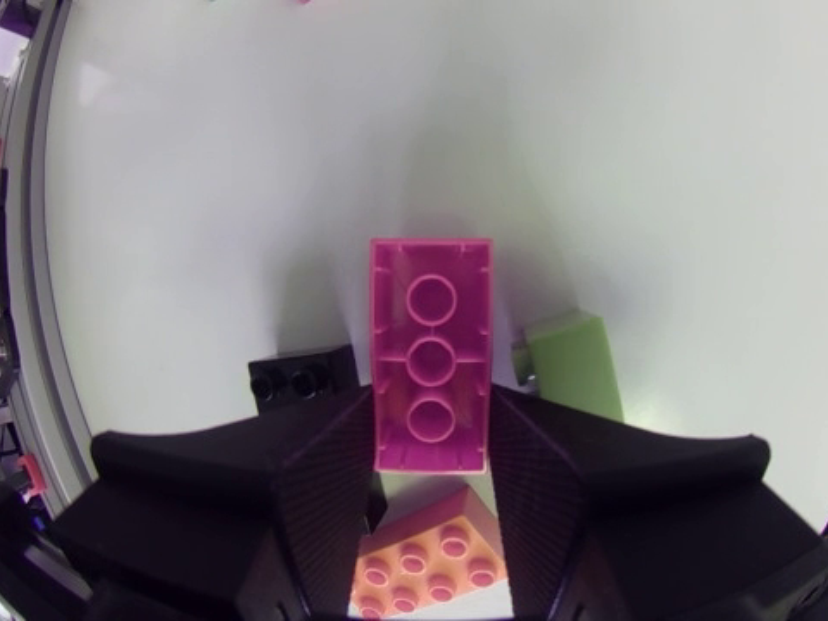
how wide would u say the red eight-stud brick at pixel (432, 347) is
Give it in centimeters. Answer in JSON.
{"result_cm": 3.2}
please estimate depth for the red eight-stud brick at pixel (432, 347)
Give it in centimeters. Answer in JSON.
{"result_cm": 10.3}
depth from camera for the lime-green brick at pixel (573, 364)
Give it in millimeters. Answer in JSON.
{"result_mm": 96}
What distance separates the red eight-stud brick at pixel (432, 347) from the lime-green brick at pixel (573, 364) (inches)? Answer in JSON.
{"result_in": 1.5}
